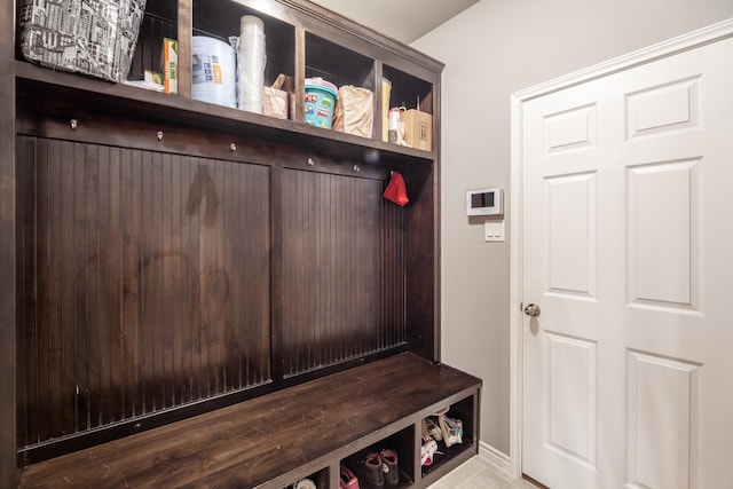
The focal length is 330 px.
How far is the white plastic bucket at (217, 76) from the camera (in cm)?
137.4
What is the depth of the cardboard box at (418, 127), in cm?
209.2
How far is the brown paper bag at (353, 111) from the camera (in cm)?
180.1
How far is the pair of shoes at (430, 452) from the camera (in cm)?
186.5
